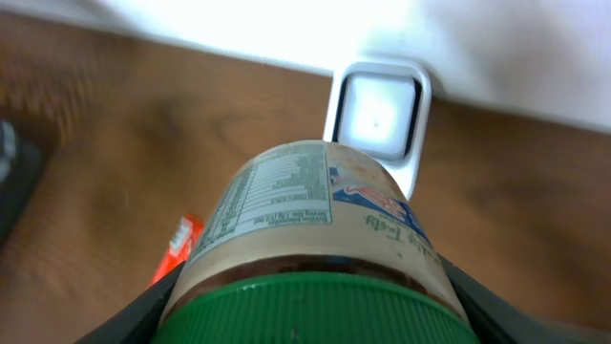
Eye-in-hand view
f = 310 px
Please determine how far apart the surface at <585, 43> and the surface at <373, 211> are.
~266mm

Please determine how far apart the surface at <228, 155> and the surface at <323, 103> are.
~133mm

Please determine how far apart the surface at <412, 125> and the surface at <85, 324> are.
~415mm

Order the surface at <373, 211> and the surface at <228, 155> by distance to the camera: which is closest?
the surface at <373, 211>

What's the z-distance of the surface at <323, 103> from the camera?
~383mm

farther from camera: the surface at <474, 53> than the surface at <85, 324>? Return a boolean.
false

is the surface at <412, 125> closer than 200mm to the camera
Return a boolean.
false

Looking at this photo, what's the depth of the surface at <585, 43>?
~225mm

